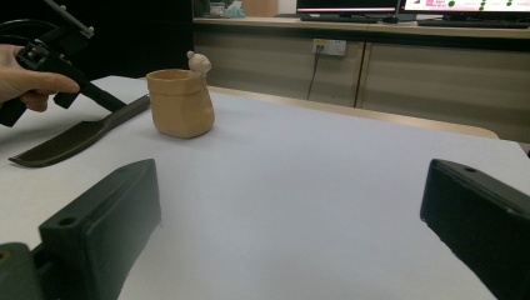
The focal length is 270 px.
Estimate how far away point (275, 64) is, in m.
1.58
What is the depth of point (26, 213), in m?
0.24
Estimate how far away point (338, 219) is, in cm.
23.1
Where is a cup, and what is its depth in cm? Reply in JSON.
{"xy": [181, 104], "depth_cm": 34.1}
